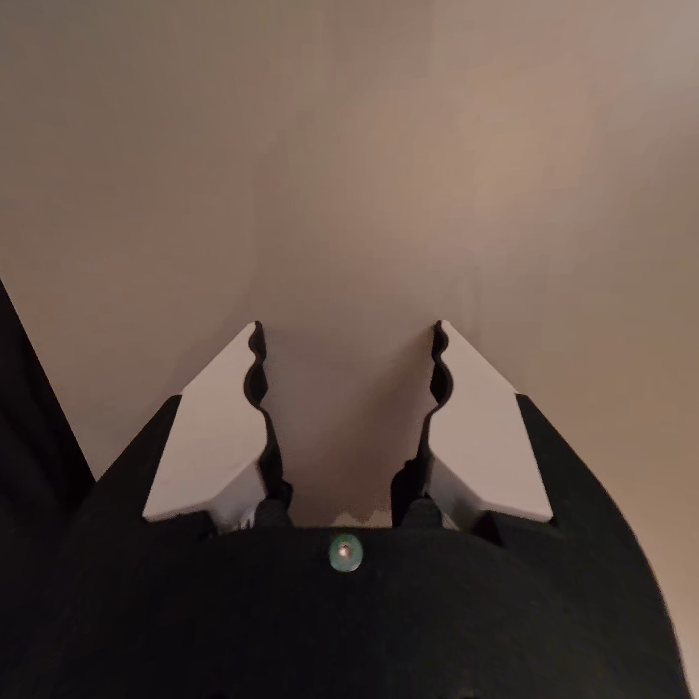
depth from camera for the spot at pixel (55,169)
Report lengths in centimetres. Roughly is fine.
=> About 15 centimetres
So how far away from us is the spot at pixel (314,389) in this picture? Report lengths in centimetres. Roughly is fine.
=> About 15 centimetres
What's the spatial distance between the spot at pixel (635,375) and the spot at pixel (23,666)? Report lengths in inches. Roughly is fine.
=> About 9 inches
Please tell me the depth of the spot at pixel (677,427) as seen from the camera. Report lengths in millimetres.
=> About 153 millimetres
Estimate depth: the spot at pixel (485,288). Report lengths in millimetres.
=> About 151 millimetres
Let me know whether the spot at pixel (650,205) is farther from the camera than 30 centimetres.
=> No
